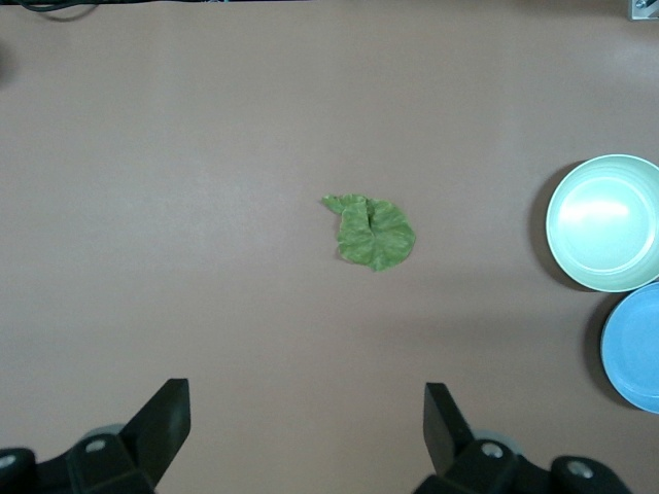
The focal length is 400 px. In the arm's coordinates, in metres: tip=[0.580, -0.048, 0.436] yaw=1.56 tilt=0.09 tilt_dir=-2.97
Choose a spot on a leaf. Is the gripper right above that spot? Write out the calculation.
Leaf: pixel (376, 237)
Spot straight below the gripper: (331, 292)
Offset right in the picture ≈ 0.067 m
Offset up in the picture ≈ 0.082 m
Picture right, in the arm's axes = (cos(yaw), sin(yaw)) = (cos(1.56), sin(1.56)) = (0.011, 1.000)
Picture up, in the arm's axes = (-sin(yaw), cos(yaw)) = (-1.000, 0.011)
Move = offset right * picture right + offset up * picture up = 0.067 * (0.011, 1.000) + 0.082 * (-1.000, 0.011) = (-0.081, 0.068) m
Target = tip + move = (0.580, -0.048) + (-0.081, 0.068) = (0.499, 0.020) m
Distance to move = sqrt((-0.081)^2 + 0.068^2) = 0.106 m
Lined up (within 0.02 m)? 0.106 >= 0.02, so no
